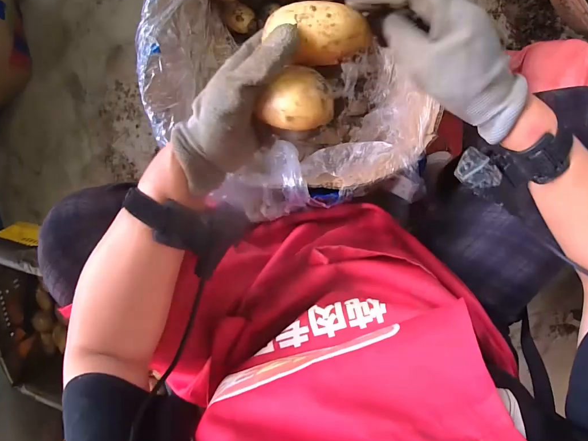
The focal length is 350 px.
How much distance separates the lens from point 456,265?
401 millimetres

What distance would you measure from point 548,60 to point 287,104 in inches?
22.63

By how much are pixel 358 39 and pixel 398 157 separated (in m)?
0.235

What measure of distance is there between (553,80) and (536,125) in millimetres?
421

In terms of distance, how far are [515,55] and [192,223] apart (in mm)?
684

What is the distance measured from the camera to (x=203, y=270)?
33.5 cm

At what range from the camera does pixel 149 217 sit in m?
0.272

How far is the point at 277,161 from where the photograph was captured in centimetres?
51.8

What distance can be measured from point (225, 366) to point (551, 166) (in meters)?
0.362

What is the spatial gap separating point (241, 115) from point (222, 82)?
29mm

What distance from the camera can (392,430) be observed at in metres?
0.183

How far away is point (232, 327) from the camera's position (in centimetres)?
35.3

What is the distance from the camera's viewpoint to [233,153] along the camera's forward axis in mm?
275

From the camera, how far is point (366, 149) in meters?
0.507

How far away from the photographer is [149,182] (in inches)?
10.85

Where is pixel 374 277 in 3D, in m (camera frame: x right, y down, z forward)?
(0.079, 0.057, 0.340)

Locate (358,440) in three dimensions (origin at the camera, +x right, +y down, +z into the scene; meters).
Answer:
(0.032, 0.134, 0.180)

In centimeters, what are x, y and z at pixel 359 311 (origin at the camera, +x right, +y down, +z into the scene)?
(6.1, 8.9, 32.9)
